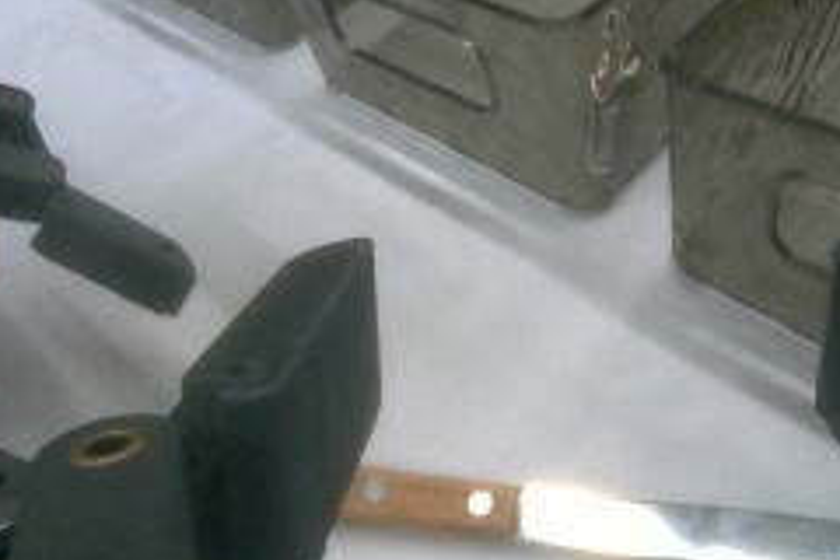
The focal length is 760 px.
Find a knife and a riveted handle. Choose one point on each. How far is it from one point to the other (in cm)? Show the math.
Knife: pixel (540, 512), depth ≈ 19.2 cm
Riveted handle: pixel (393, 498), depth ≈ 19.1 cm
Offset in the image plane ≈ 3.7 cm
Depth offset = 19.2 − 19.1 = 0.1 cm
Distance = √(offset in the image plane² + depth offset²) = √(3.7² + 0.1²) = 3.7 cm
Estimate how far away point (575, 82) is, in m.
0.213
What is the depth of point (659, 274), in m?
0.237
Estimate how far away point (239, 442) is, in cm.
6.6
